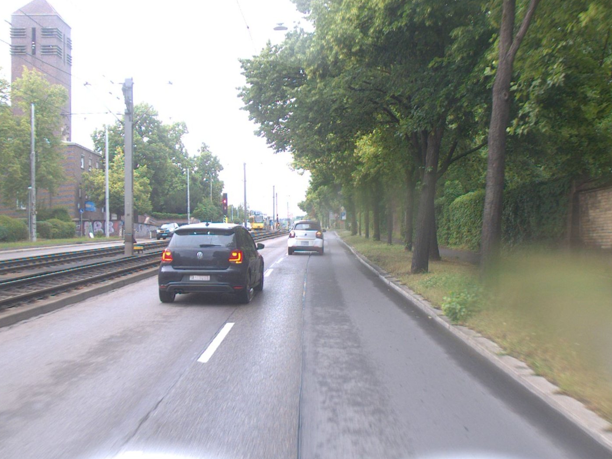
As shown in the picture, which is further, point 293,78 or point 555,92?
point 293,78

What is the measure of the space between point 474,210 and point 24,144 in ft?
150

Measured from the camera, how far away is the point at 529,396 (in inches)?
248

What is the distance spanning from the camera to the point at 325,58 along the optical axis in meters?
18.2

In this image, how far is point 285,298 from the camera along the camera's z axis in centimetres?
1399

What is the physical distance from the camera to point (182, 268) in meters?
11.9

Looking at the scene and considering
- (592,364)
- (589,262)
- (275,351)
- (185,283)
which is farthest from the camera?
(589,262)

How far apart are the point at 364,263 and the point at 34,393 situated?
20010mm

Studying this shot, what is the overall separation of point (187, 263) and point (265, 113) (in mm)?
10957

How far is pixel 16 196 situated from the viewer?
221ft

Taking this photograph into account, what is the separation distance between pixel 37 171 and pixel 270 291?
55.3 m

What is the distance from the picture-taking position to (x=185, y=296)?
12.0m

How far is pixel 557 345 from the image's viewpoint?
758 centimetres

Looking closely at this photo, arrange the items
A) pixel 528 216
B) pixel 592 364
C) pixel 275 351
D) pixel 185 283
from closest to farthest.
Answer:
pixel 592 364 → pixel 275 351 → pixel 185 283 → pixel 528 216

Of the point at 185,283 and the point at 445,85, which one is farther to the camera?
the point at 445,85

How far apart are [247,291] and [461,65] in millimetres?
7694

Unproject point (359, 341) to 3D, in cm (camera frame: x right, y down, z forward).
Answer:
(68, 137, 904)

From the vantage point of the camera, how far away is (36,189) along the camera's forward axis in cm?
6395

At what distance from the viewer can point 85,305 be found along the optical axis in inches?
493

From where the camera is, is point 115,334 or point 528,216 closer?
point 115,334

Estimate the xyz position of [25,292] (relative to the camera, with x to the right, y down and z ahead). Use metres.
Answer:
(-6.16, 1.31, 15.63)

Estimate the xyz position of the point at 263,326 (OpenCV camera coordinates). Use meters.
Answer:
(-0.62, 1.34, 10.24)

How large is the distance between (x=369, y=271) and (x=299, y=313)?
9.54m
